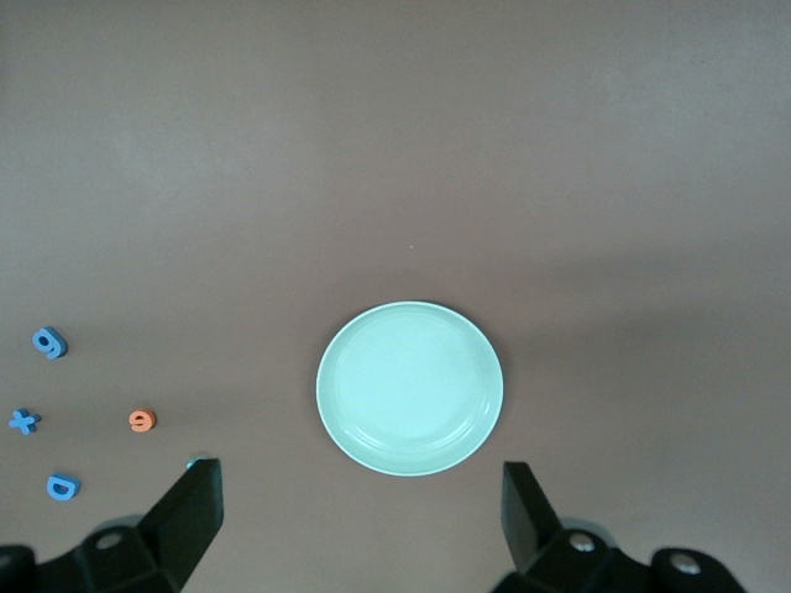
**Question:** How far does the arm still need to advance before the fingertips are even with the blue plate near (410,376)?
1: 0.631 m 2: 0.356 m
**Answer:** 2

**Question:** Is the gripper pointing at the blue plate near (410,376) tightly enough, meaning within 0.04 m?
1: No 2: Yes
**Answer:** 1

